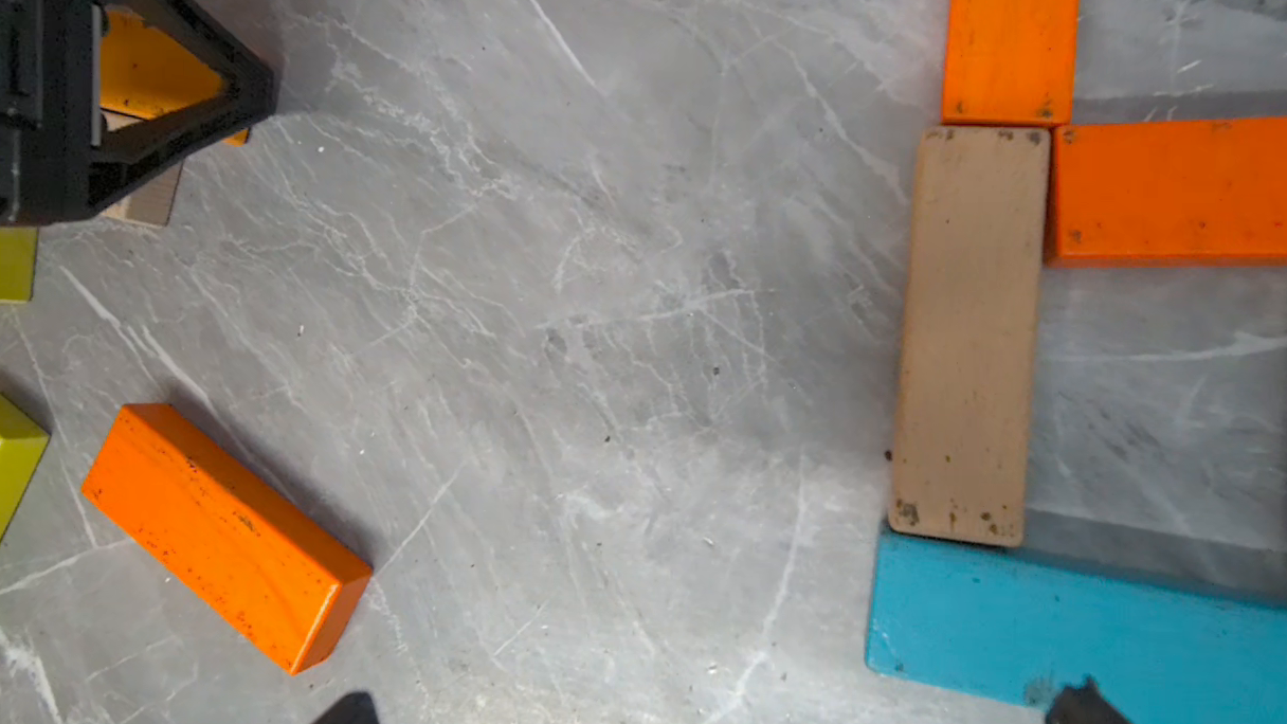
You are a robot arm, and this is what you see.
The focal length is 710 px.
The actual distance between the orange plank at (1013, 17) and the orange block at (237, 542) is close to 24.4 cm.
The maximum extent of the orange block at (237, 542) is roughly 9.2 cm.
